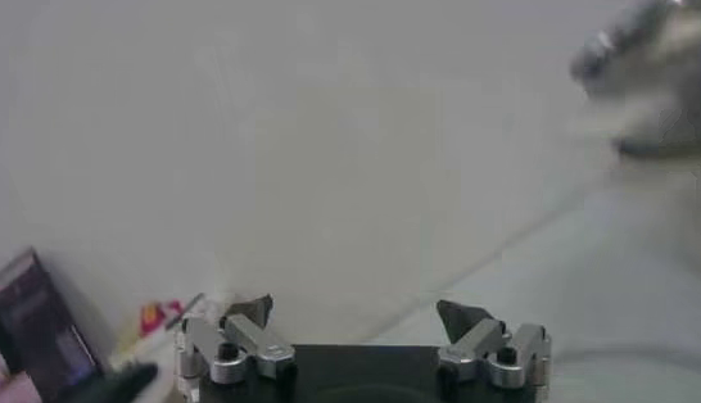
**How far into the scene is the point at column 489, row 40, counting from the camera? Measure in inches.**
24.1 in

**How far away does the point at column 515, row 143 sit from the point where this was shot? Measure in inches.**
25.1 in

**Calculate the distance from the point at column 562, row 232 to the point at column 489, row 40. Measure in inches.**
11.6 in

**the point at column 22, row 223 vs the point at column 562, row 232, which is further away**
The point at column 22, row 223

